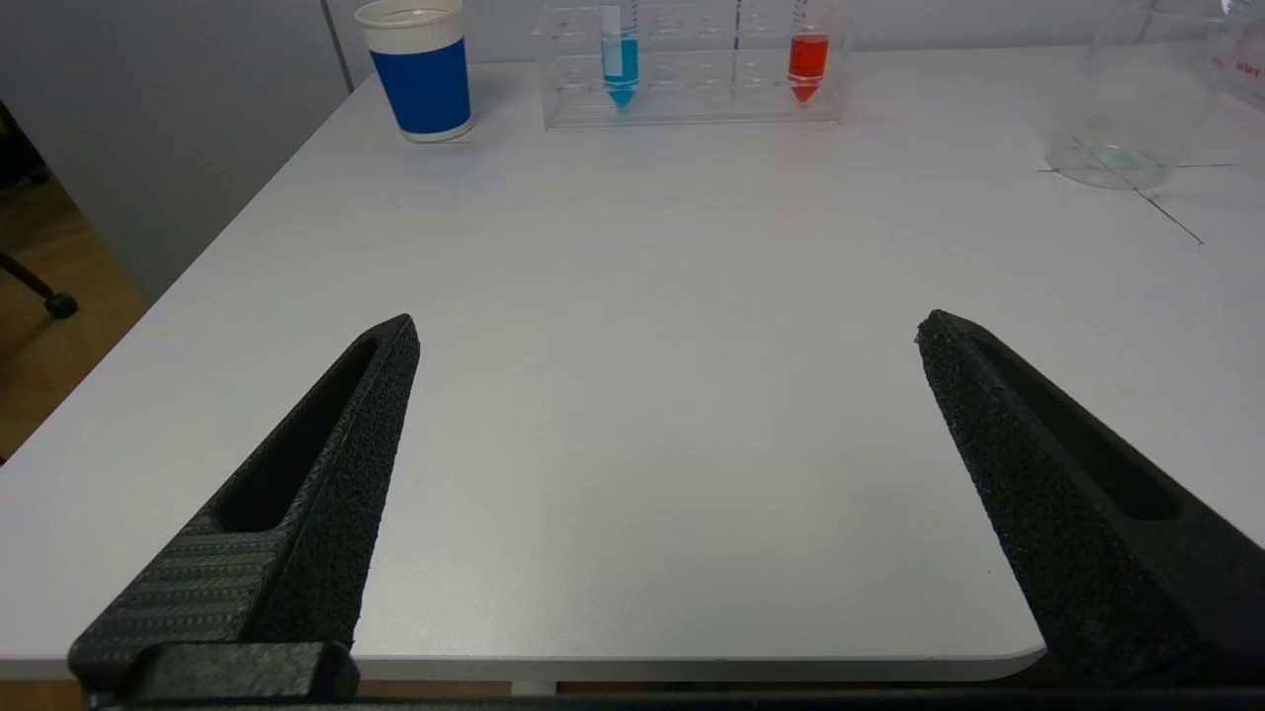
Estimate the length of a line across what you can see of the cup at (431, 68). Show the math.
Actual span: about 6.7 cm
Edges: (377, 73), (467, 66)
Span in pixels = sqrt((467 - 377)^2 + (73 - 66)^2) = 90 px
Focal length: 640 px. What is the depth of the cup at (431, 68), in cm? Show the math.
Depth = focal length * actual span / span in pixels = 640 * 6.7 / 90 = 47.6 cm
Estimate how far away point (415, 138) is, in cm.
51.2
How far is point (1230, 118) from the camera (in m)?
0.487
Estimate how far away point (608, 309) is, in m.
0.344
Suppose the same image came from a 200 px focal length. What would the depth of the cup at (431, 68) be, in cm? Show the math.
Depth = focal length * actual span / span in pixels = 200 * 6.7 / 90 = 14.9 cm
